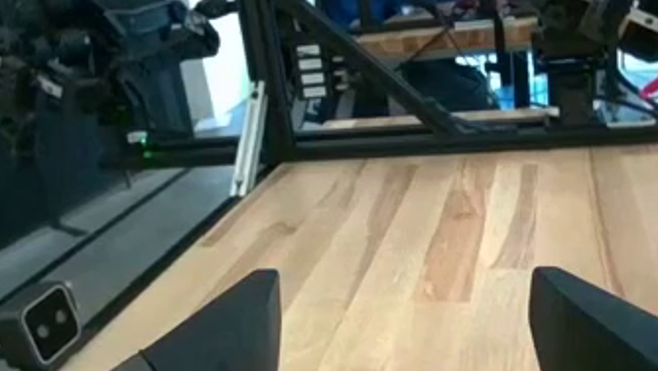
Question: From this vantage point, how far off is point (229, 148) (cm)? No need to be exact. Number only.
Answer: 88

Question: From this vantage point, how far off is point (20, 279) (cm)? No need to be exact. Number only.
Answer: 294

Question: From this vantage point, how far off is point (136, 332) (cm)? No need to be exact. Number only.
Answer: 49

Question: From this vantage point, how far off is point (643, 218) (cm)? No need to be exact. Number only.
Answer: 53

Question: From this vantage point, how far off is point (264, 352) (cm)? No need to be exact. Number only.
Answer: 9

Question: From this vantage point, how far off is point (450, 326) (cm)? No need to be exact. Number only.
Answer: 43

